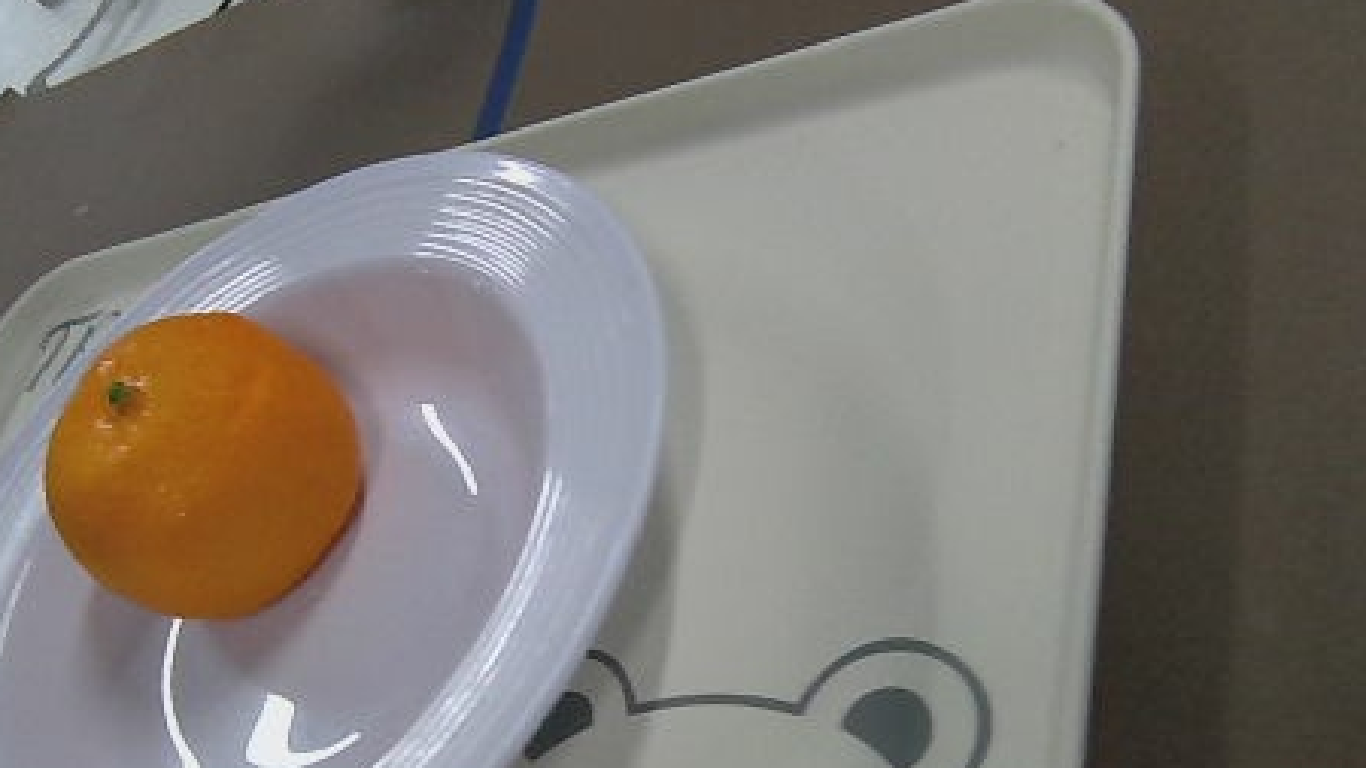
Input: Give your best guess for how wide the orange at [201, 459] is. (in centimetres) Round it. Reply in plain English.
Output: For the orange at [201, 459], the width is 7cm.
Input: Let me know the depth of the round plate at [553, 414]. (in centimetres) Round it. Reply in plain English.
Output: The distance between the lens and the round plate at [553, 414] is 30cm.
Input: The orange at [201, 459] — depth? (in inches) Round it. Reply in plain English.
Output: From where the picture was taken, the orange at [201, 459] is about 12in away.
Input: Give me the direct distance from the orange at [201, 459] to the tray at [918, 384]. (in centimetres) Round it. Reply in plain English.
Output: The 3D distance between the orange at [201, 459] and the tray at [918, 384] comes to 16cm.
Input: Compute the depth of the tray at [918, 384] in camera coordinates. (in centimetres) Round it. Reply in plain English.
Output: Measured from the camera, the tray at [918, 384] is 28cm away.
